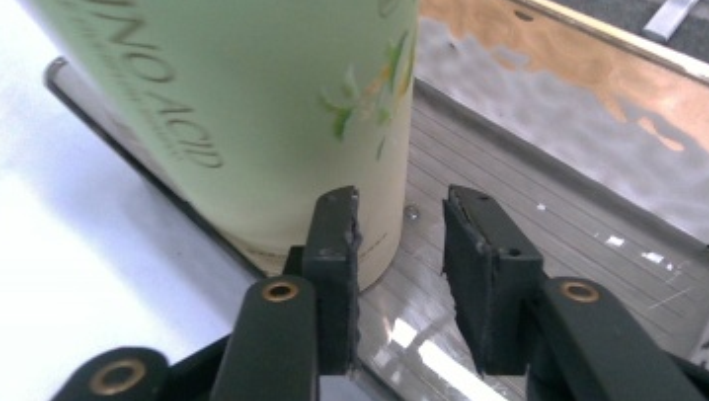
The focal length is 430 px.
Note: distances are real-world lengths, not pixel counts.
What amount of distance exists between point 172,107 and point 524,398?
0.539 feet

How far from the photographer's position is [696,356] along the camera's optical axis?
0.557 feet

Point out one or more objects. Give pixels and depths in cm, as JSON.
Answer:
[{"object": "green bottle", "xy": [243, 87], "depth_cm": 7.5}, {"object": "tray", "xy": [577, 206], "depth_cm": 20.7}]

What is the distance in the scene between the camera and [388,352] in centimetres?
18.1

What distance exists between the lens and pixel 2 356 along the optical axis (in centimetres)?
19.3

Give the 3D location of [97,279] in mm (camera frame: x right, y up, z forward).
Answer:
(-123, -38, 207)

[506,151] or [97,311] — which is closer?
[97,311]

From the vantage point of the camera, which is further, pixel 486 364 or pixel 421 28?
pixel 421 28

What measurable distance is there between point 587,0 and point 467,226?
1435mm

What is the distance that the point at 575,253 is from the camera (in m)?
0.196

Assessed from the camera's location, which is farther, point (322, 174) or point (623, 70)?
point (623, 70)

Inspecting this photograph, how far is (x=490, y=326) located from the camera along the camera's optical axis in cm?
7.7

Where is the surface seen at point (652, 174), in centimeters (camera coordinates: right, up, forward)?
(13.3, 1.2, 18.8)

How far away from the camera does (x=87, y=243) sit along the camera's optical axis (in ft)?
0.713

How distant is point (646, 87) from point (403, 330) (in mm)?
137

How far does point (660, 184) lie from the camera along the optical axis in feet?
0.617

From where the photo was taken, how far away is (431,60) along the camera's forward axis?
23.7 cm

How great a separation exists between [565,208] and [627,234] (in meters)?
0.029
